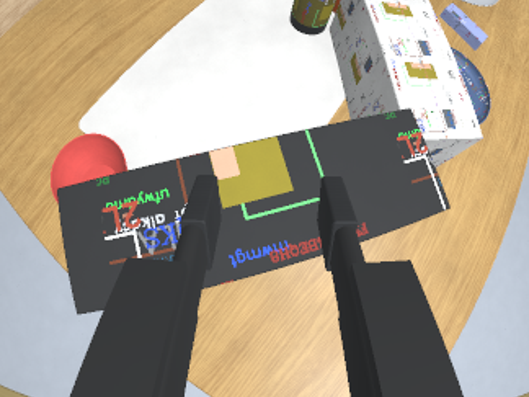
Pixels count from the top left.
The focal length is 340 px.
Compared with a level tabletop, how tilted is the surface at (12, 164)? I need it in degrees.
0
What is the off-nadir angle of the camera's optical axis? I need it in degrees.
15
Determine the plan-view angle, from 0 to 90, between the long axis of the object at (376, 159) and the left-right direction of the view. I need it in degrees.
16
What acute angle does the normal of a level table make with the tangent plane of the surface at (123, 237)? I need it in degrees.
90
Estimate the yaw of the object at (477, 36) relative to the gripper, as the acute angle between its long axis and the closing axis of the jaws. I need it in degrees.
47
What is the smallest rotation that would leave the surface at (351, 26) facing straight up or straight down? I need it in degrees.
90
